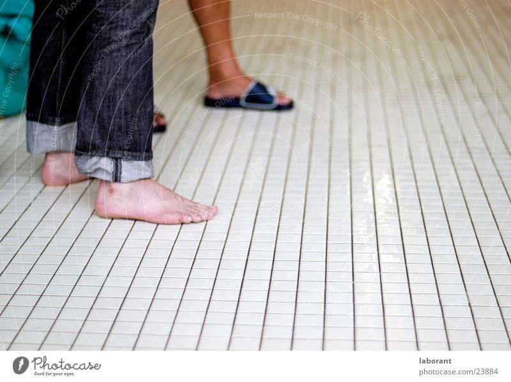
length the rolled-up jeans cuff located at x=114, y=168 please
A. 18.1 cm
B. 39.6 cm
A
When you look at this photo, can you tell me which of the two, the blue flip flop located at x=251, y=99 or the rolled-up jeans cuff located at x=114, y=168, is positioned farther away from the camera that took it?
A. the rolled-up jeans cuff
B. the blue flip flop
B
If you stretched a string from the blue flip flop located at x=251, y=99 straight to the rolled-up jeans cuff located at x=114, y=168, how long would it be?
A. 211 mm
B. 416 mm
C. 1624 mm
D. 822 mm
D
